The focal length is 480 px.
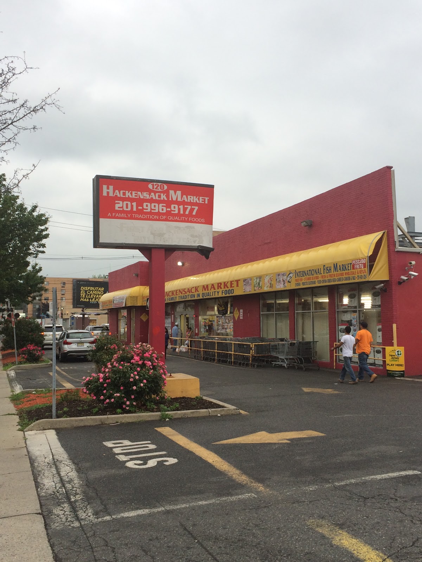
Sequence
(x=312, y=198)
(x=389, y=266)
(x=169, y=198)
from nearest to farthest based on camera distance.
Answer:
(x=169, y=198)
(x=389, y=266)
(x=312, y=198)

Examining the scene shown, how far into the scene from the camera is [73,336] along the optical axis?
23906 millimetres

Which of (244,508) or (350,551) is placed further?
(244,508)

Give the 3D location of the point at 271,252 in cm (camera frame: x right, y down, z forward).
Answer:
(279, -133, 2208)

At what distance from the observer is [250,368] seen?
63.9 feet

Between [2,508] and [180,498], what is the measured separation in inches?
69.2

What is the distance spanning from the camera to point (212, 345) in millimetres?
23328

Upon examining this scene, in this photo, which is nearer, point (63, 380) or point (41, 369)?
point (63, 380)

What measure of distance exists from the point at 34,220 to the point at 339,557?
24.1m

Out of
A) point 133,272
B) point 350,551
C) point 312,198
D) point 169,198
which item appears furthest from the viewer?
point 133,272

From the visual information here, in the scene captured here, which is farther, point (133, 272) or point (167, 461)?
point (133, 272)

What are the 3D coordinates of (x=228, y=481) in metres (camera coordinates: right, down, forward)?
(0.19, 2.27, 5.41)

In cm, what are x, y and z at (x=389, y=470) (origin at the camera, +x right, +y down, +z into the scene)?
(214, 227, 572)

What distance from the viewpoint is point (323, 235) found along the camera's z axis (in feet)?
61.2

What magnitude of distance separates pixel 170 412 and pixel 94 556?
535 cm

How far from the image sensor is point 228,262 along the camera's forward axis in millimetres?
26156

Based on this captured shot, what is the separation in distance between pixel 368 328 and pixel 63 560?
14498 millimetres

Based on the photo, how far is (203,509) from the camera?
4.59 metres

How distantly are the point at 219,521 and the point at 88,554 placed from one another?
3.88 ft

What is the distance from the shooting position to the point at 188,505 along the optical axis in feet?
15.4

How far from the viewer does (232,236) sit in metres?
25.9

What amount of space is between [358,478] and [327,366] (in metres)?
13.3

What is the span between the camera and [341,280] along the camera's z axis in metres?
15.9
